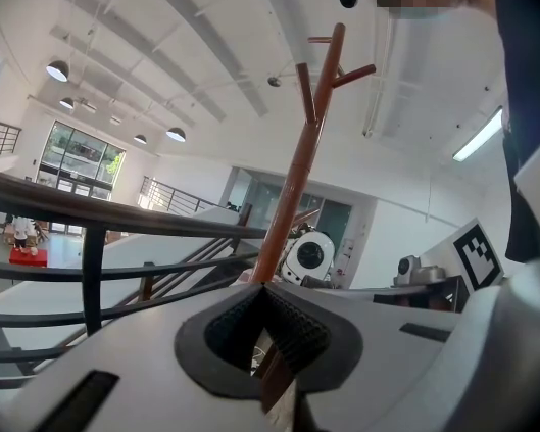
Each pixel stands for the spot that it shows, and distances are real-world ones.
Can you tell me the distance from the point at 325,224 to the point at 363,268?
7.144 feet

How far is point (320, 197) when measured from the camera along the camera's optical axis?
4689 millimetres

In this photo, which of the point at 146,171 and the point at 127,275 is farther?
the point at 146,171

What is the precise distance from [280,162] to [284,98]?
144.9cm

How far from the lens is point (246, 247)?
374.9cm

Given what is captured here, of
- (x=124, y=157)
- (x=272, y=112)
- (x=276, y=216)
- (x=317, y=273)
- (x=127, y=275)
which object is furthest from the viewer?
(x=124, y=157)

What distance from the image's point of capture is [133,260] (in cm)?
165.5

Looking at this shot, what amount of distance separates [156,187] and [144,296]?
14.351 feet

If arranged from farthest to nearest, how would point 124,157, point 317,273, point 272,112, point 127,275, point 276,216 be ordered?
point 124,157 > point 272,112 > point 317,273 > point 127,275 > point 276,216

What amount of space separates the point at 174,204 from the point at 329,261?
5013mm

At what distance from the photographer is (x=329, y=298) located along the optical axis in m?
0.08

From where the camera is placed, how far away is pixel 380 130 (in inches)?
95.59

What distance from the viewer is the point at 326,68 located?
221 millimetres

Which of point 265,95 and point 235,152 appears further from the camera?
point 235,152

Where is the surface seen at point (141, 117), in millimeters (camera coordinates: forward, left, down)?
(3721, 4420, -3336)

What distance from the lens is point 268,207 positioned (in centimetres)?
479.8

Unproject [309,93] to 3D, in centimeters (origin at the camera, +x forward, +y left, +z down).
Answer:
(18.3, -6.0, -17.8)

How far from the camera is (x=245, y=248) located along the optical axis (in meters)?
3.74

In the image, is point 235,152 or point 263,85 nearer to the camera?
point 263,85

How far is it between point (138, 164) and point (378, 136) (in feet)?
24.26

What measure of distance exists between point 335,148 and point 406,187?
1615 millimetres

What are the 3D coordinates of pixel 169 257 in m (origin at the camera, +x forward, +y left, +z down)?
(2.224, 1.634, 0.707)

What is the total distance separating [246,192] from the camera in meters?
4.75
